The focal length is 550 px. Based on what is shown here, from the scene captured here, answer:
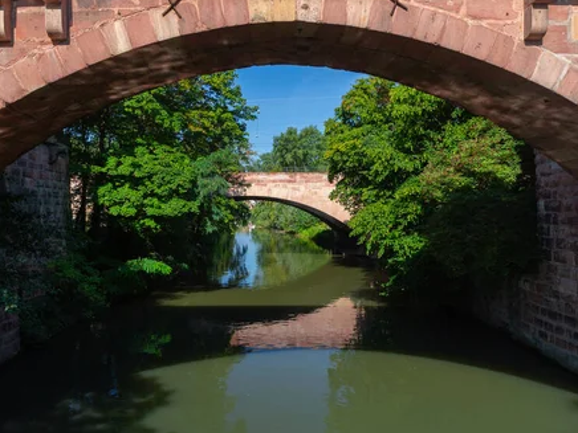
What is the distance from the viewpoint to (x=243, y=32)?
3.69 meters

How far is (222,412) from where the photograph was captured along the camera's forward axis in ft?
21.8

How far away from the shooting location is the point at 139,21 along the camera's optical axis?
11.6ft

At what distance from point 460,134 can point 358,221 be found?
2.76 m

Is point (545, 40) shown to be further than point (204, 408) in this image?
No

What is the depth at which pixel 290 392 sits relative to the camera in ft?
23.9

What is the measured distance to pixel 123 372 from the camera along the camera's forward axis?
8.00 metres

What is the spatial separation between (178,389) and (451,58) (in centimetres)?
563

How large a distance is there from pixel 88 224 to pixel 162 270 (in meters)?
2.55

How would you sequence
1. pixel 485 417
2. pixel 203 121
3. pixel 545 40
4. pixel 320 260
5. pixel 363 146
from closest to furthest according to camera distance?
pixel 545 40 < pixel 485 417 < pixel 363 146 < pixel 203 121 < pixel 320 260

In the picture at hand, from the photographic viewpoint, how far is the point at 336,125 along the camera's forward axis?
48.8 feet

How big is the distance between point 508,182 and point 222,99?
32.9 ft

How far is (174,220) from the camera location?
13346 mm

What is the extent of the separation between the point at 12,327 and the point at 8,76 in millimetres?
5704

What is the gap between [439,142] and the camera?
11.0 metres

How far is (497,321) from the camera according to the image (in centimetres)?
986

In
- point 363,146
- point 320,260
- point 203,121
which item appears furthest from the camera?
point 320,260

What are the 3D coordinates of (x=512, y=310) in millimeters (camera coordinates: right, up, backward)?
(3716, -1563, -9260)

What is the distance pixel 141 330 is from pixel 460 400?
19.9 feet

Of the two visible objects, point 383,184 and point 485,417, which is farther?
point 383,184

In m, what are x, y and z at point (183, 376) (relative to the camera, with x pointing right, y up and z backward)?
(-1.51, -2.29, -7.95)

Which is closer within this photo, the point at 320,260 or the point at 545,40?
the point at 545,40

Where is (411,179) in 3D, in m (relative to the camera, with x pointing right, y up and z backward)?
(2.33, 0.71, -10.48)
